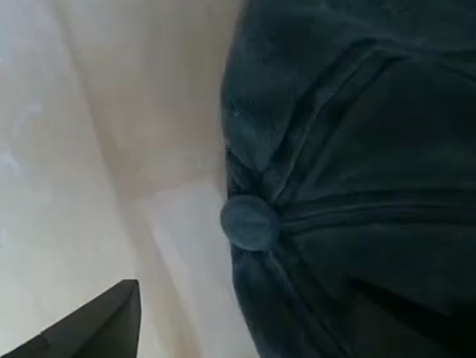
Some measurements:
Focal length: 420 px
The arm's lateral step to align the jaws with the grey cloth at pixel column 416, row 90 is 1.6 inches to the right.
